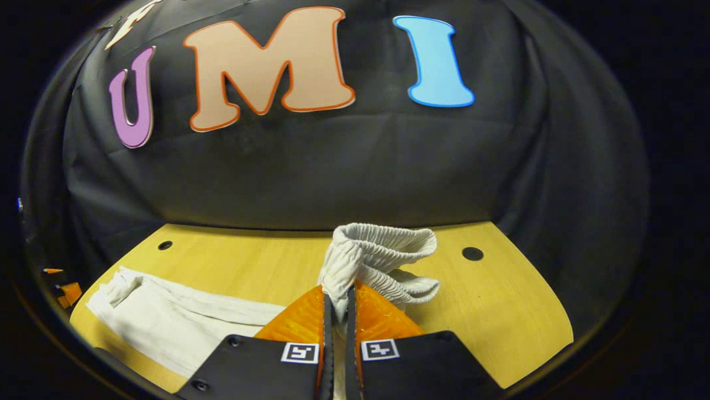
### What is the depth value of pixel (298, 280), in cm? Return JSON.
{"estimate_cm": 49.5}

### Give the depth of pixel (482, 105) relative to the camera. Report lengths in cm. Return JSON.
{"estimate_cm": 51.2}

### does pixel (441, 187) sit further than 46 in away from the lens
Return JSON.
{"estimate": false}

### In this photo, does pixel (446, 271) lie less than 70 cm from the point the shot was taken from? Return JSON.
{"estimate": true}

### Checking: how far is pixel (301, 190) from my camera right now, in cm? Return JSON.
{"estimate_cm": 56.9}

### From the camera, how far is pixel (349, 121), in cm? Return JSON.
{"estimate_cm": 49.0}

